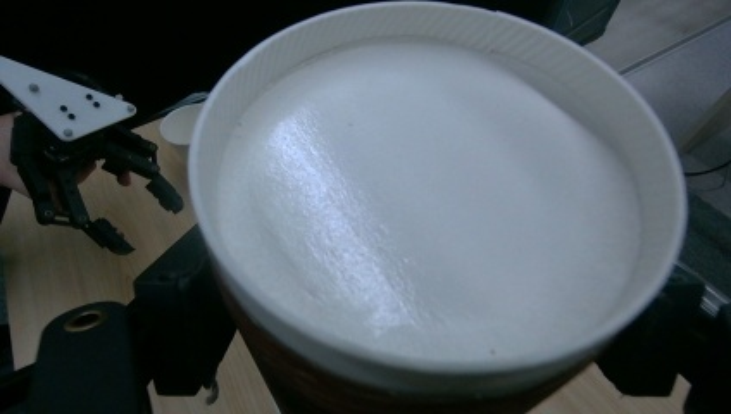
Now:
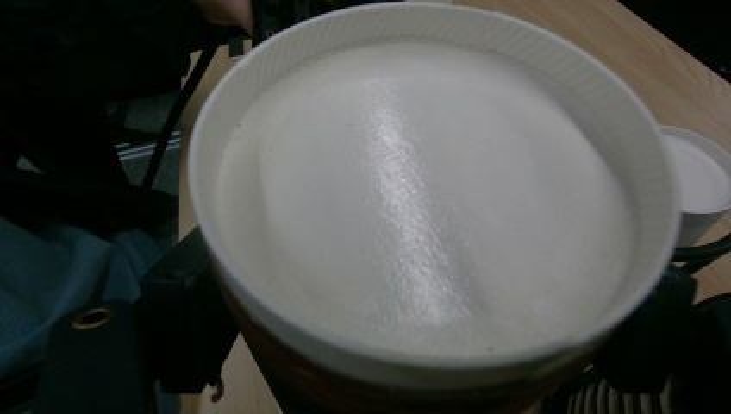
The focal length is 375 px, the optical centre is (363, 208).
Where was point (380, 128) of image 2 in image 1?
moved
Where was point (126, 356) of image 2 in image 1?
on the gripper
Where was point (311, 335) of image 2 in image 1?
on the gripper
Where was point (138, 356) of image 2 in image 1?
on the gripper
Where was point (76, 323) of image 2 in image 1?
on the gripper
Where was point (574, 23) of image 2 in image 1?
hidden
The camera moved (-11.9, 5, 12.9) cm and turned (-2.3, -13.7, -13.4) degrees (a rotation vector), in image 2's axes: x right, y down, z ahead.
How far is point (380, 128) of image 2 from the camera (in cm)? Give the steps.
In image 1: it moved, so can't triangulate
Depth ≈ 8.9 cm
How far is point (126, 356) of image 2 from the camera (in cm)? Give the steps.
In image 1: it moves with the camera, so can't triangulate
Depth ≈ 5.5 cm
